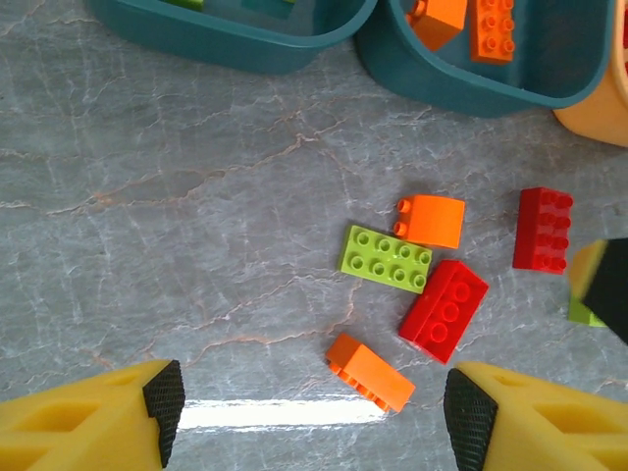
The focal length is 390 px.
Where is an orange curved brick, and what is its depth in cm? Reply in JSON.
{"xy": [430, 220], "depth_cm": 25.2}
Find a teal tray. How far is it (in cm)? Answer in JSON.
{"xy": [262, 36], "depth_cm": 17.6}
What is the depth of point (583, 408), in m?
0.068
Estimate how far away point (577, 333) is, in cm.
32.3
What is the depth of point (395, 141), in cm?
27.3
